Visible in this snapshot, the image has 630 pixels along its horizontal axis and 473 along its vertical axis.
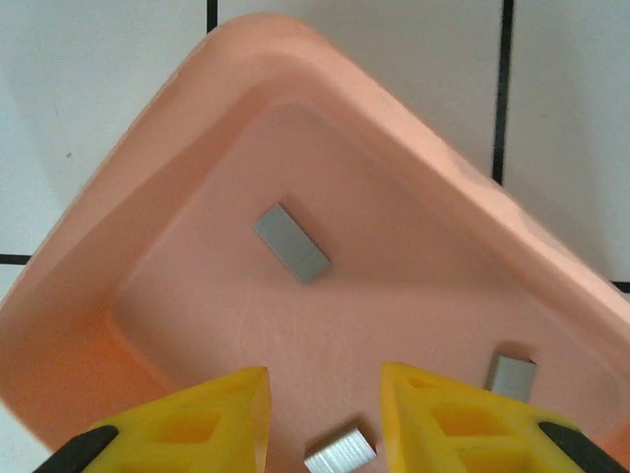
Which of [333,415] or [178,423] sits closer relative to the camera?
[178,423]

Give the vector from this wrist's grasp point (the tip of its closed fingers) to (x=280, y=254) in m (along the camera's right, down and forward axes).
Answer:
(-0.014, -0.029, 0.045)

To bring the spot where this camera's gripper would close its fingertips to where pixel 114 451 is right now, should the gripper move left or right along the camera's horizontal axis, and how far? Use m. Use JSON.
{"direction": "left", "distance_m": 0.032}

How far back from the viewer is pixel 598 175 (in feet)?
0.415

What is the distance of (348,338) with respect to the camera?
5.48 inches

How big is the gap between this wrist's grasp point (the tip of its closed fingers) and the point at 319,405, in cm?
5.7

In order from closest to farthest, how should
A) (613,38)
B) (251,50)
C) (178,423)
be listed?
(178,423) → (251,50) → (613,38)

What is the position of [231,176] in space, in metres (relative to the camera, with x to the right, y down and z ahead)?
(-0.030, -0.023, 0.139)

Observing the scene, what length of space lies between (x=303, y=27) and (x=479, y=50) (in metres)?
0.069

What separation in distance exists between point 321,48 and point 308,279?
76 mm

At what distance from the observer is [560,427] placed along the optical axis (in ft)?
0.199

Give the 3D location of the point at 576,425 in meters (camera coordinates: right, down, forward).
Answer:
(0.091, 0.064, 0.133)

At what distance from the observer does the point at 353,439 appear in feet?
0.455

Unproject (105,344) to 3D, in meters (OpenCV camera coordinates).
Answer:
(-0.076, 0.038, 0.141)

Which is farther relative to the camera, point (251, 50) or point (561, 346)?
point (561, 346)

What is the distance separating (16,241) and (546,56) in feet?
0.666

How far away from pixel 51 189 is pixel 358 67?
0.125 m

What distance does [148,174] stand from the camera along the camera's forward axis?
119 mm

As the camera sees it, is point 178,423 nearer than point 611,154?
Yes

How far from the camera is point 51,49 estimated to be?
14.2 centimetres

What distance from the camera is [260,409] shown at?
82 millimetres

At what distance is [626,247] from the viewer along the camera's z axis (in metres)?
0.128

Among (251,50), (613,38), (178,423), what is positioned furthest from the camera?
(613,38)

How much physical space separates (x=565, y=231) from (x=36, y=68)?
0.648 ft

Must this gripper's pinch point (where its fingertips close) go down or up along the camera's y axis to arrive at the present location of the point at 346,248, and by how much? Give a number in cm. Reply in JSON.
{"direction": "up", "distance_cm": 3.2}

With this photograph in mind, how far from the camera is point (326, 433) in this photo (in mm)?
144
